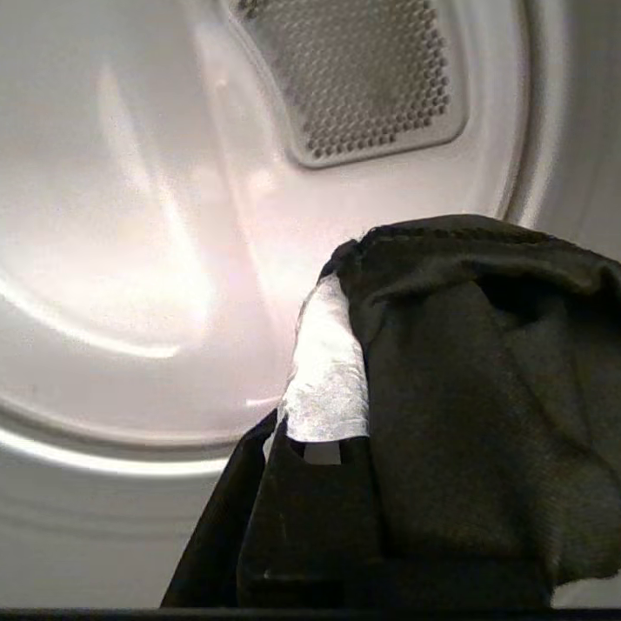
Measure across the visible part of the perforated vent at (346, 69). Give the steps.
Physical span ≈ 17.2 cm
Opposite edges: (272, 81), (461, 51)
Span in the image = sqrt((461 - 272)^2 + (81 - 51)^2) = 191 px
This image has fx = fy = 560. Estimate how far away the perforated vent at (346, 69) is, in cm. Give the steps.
Depth = focal length * physical span / span in the image = 560 * 17.2 / 191 = 50.4 cm
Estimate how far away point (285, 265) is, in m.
0.562
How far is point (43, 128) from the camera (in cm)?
49.3
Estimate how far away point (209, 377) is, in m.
0.570
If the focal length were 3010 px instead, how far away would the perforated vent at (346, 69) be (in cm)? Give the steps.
Depth = focal length * physical span / span in the image = 3010 * 17.2 / 191 = 271.1 cm
